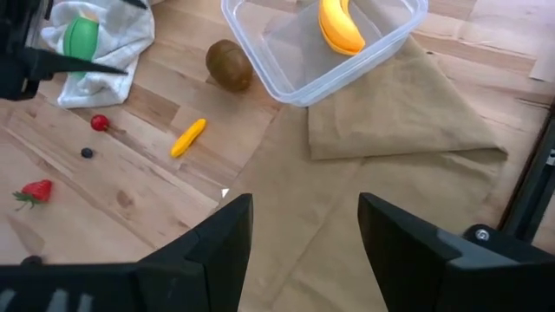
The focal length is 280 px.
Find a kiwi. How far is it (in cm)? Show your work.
Pixel: (228, 64)
Opposite edges: (215, 44), (243, 90)
Size in pixels = sqrt((243 - 215)^2 + (90 - 44)^2) = 54 px
True size: about 6.3 cm
Depth = focal length * true size / size in pixels = 280 * 6.3 / 54 = 32.7 cm
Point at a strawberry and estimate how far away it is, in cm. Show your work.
Pixel: (35, 191)
Opposite edges: (31, 183), (37, 204)
Size in pixels = sqrt((37 - 31)^2 + (204 - 183)^2) = 22 px
True size: about 3.3 cm
Depth = focal length * true size / size in pixels = 280 * 3.3 / 22 = 42.0 cm
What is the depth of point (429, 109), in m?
0.303
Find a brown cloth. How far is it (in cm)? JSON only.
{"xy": [397, 118], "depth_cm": 31.0}
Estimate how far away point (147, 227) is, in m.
0.372
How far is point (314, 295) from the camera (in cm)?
29.7
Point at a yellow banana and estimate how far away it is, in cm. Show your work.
Pixel: (343, 38)
Opposite edges: (323, 32), (352, 21)
Size in pixels = sqrt((352 - 323)^2 + (32 - 21)^2) = 31 px
True size: about 3.4 cm
Depth = focal length * true size / size in pixels = 280 * 3.4 / 31 = 30.7 cm
